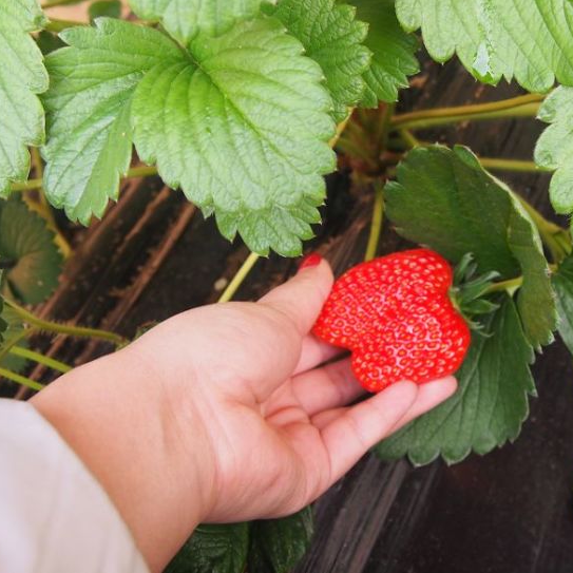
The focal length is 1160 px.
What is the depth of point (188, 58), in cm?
35.3
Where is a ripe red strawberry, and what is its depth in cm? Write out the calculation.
Location: (396, 320)
Endpoints: (324, 306), (469, 332)
Size in pixels = sqrt((469 - 324)^2 + (332 - 306)^2) = 147 px
Actual size: about 5.2 cm
Distance from the camera = focal length * actual size / size in pixels = 1160 * 5.2 / 147 = 41.0 cm
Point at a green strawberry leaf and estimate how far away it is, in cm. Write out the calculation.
Location: (241, 128)
Endpoints: (190, 43), (310, 235)
Size in pixels = sqrt((310 - 190)^2 + (235 - 43)^2) = 226 px
Actual size: about 6.6 cm
Distance from the camera = focal length * actual size / size in pixels = 1160 * 6.6 / 226 = 33.9 cm
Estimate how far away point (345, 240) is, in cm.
52.0
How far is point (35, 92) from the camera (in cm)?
34.0
